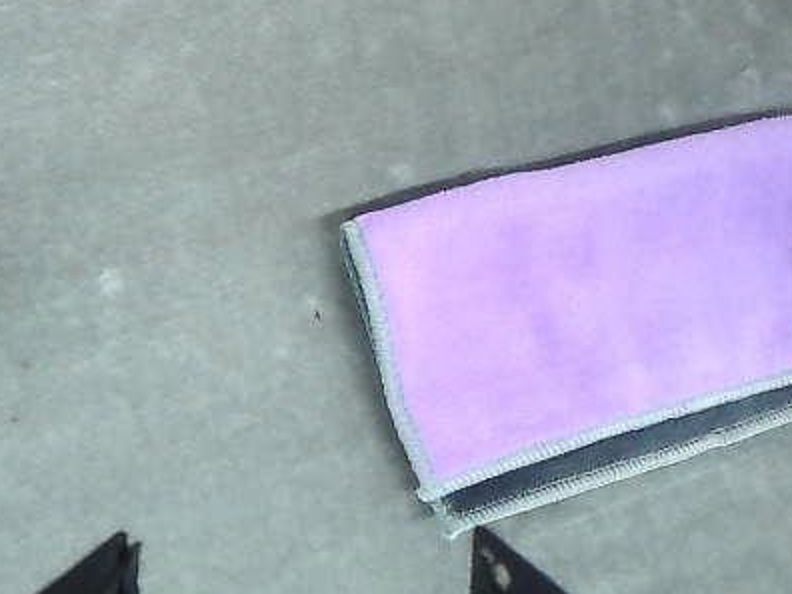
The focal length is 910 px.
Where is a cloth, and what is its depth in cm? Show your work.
Location: (679, 285)
Opposite edges: (593, 158), (680, 458)
Apparent size = sqrt((680 - 593)**2 + (458 - 158)**2) = 312 px
Actual size ~ 13.0 cm
Depth = focal length * actual size / apparent size = 910 * 13.0 / 312 = 37.9 cm
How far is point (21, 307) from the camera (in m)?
0.34
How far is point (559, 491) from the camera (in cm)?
36.3
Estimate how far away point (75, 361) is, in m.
0.34
